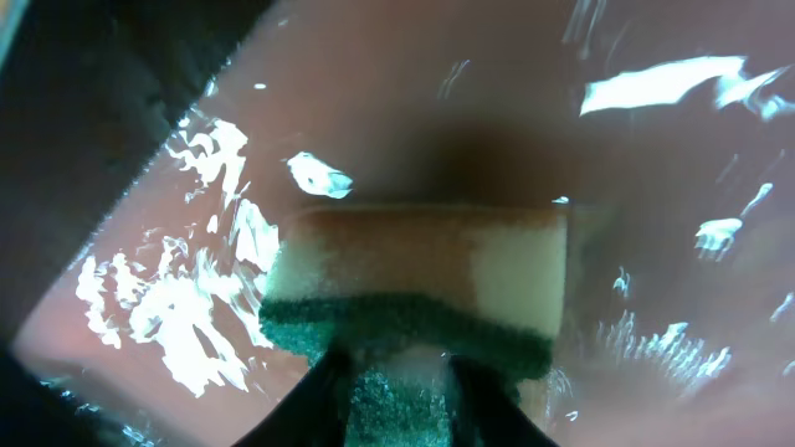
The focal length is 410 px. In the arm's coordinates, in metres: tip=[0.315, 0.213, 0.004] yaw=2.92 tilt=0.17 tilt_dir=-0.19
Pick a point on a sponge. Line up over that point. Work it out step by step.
Sponge: at (416, 292)
Spot straight below the gripper: (394, 367)
Error right in the picture: about 0.004 m
Error up in the picture: about 0.026 m
Picture right, in the arm's axes = (cos(yaw), sin(yaw)) = (cos(2.92), sin(2.92)) = (-0.976, 0.220)
Picture up, in the arm's axes = (-sin(yaw), cos(yaw)) = (-0.220, -0.976)
Move = error right * picture right + error up * picture up = 0.004 * (-0.976, 0.220) + 0.026 * (-0.220, -0.976) = (-0.010, -0.024) m
Goal = tip + move = (0.315, 0.213) + (-0.010, -0.024) = (0.305, 0.189) m
Length of the move = sqrt((-0.010)^2 + (-0.024)^2) = 0.026 m
Already lined up (within 0.02 m)? 0.026 >= 0.02, so no
